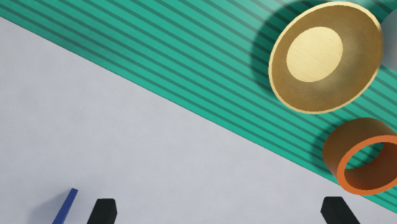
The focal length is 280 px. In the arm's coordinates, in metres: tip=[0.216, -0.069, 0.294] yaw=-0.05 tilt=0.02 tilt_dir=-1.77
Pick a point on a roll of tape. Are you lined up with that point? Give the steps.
Roll of tape: at (376, 169)
Going straight down, the gripper lands at: (201, 50)
Error right in the image ≈ 0.249 m
Error up in the image ≈ -0.165 m
Image right, in the arm's axes = (cos(yaw), sin(yaw)) = (cos(-0.05), sin(-0.05)) = (0.999, -0.050)
Image up, in the arm's axes = (-sin(yaw), cos(yaw)) = (0.050, 0.999)
Move = error right · image right + error up · image up = 0.249 · (0.999, -0.050) + (-0.165) · (0.050, 0.999) = (0.241, -0.177) m
Target = tip + move = (0.216, -0.069) + (0.241, -0.177) = (0.457, -0.246) m
Length of the move = √(0.241² + (-0.177)²) = 0.299 m
Lined up (within 0.02 m)? 0.299 ≥ 0.02, so no
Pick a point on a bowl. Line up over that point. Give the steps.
Bowl: at (326, 57)
Going straight down, the gripper lands at: (201, 50)
Error right in the image ≈ 0.150 m
Error up in the image ≈ -0.009 m
Image right, in the arm's axes = (cos(yaw), sin(yaw)) = (cos(-0.05), sin(-0.05)) = (0.999, -0.050)
Image up, in the arm's axes = (-sin(yaw), cos(yaw)) = (0.050, 0.999)
Move = error right · image right + error up · image up = 0.150 · (0.999, -0.050) + (-0.009) · (0.050, 0.999) = (0.149, -0.016) m
Target = tip + move = (0.216, -0.069) + (0.149, -0.016) = (0.365, -0.085) m
Length of the move = √(0.149² + (-0.016)²) = 0.150 m
Lined up to begin with (within 0.02 m)? 0.150 ≥ 0.02, so no
